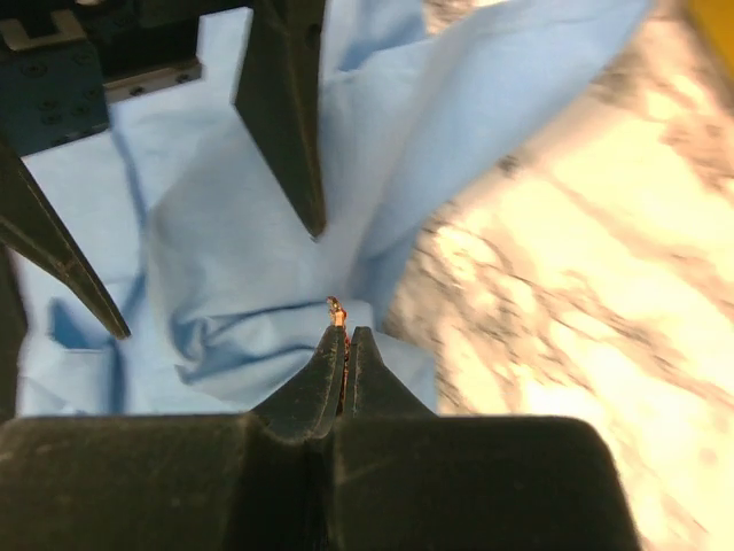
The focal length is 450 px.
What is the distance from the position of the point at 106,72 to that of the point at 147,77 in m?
0.015

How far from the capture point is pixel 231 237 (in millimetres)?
227

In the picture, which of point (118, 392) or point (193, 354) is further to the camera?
point (118, 392)

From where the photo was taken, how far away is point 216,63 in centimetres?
36.8

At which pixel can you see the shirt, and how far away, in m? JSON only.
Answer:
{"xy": [229, 230], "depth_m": 0.227}

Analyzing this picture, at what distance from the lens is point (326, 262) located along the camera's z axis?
0.773ft

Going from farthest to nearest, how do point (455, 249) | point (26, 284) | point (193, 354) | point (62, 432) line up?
1. point (26, 284)
2. point (455, 249)
3. point (193, 354)
4. point (62, 432)

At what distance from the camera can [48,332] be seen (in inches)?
11.91

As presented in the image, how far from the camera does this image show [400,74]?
0.211 m

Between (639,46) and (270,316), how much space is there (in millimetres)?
303

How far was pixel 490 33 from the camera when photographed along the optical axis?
0.256 m

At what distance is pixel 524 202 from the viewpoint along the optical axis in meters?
0.308

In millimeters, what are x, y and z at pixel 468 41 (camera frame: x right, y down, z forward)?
(54, -130, 246)

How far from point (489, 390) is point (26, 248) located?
259 mm

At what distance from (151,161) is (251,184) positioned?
0.188 metres

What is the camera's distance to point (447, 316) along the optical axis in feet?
1.014

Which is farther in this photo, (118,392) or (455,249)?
(118,392)

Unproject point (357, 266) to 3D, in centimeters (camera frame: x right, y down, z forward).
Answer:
(-0.8, -0.7, 29.2)

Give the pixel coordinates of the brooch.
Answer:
(335,308)
